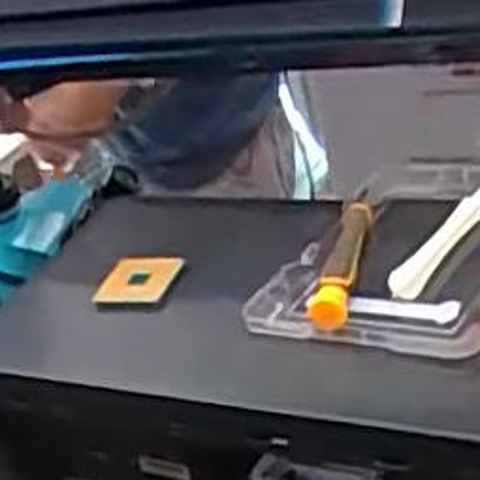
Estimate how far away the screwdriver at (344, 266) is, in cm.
55.1
